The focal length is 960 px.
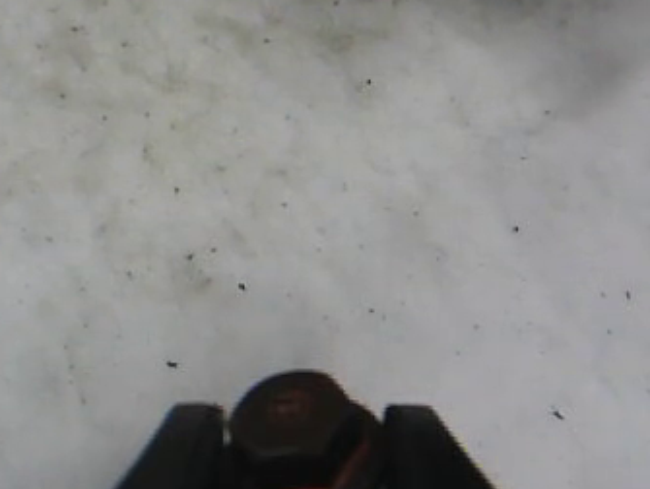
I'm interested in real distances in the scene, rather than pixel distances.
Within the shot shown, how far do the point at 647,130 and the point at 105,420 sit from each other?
0.163 m

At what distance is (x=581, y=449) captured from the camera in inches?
8.75

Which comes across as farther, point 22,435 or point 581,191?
point 581,191

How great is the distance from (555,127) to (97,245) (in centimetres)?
12.5

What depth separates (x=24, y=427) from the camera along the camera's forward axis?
19.1cm

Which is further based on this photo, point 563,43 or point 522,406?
point 563,43

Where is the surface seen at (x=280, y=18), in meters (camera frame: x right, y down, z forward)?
(-0.012, -0.059, 0.246)

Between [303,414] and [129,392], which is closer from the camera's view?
[303,414]

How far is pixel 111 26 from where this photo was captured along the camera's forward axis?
23.2 cm

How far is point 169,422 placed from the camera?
0.109m

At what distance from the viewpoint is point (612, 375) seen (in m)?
0.232

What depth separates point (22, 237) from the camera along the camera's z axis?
205 millimetres

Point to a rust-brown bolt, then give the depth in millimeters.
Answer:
[301,458], 108 millimeters

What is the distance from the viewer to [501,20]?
265mm

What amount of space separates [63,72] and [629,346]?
150mm

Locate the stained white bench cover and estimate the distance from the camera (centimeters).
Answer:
(8, 132), 21.4 centimeters

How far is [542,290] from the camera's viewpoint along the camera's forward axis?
23.6cm

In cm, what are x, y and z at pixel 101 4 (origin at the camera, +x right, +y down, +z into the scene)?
(-5.5, -5.9, 23.3)

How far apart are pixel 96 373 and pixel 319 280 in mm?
54
